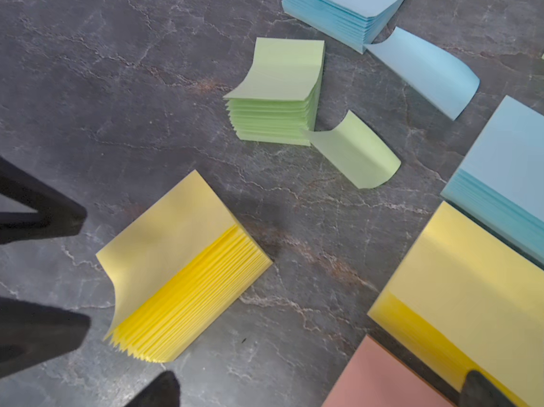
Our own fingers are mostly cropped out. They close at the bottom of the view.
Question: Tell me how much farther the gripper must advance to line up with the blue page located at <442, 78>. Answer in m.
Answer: 0.174 metres.

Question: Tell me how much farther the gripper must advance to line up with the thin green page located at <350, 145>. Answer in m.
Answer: 0.149 metres.

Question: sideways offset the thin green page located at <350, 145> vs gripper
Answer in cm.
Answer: Right: 2.1 centimetres.

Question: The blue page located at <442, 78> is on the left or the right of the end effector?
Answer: Right.

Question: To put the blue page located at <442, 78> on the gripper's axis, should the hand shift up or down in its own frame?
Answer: Up.

